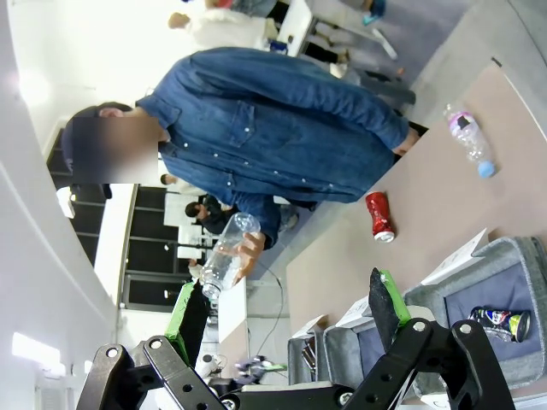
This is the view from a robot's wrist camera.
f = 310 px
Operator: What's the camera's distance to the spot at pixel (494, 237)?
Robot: It's roughly 46.6 centimeters from the lens.
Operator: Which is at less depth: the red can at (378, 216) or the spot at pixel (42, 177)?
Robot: It's the red can at (378, 216).
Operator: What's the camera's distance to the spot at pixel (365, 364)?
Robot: I'd estimate 77.2 centimeters.
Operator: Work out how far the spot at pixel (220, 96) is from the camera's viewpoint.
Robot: Close to 76.6 centimeters.
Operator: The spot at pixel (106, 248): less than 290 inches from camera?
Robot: yes
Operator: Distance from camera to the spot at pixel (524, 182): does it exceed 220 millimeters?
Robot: yes
